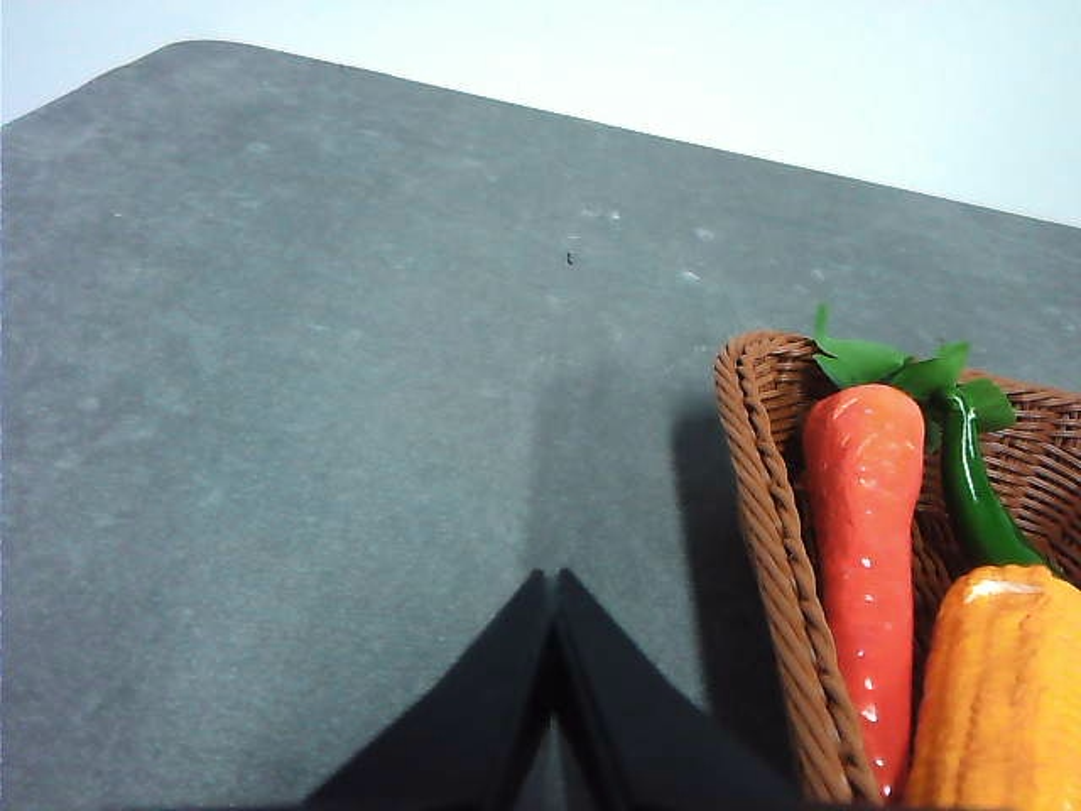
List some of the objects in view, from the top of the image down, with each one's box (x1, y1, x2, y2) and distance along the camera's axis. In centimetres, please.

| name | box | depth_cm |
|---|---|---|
| brown wicker basket | [714, 331, 1081, 803] | 30.2 |
| red carrot | [802, 384, 924, 799] | 26.3 |
| green chili pepper | [939, 385, 1054, 568] | 28.0 |
| orange corn cob | [905, 564, 1081, 811] | 19.2 |

